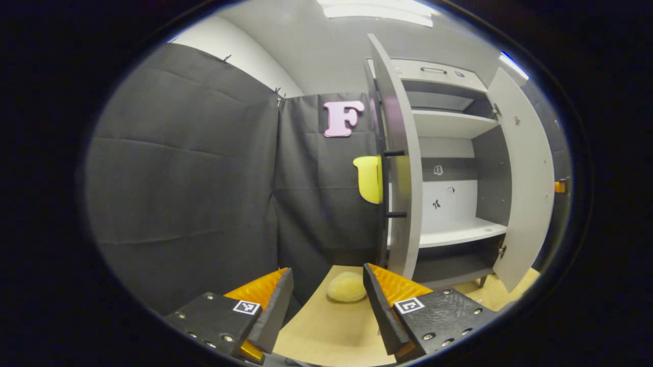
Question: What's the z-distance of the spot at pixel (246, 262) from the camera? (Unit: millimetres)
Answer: Approx. 687 mm.

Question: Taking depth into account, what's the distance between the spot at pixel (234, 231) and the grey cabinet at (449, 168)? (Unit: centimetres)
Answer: Approx. 108.5 cm.

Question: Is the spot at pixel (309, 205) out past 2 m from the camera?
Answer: No.

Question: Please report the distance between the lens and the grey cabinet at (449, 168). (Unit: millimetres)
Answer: Approx. 610 mm.

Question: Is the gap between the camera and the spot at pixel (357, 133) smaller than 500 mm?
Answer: No.

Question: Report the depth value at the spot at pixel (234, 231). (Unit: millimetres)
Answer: Approx. 674 mm.

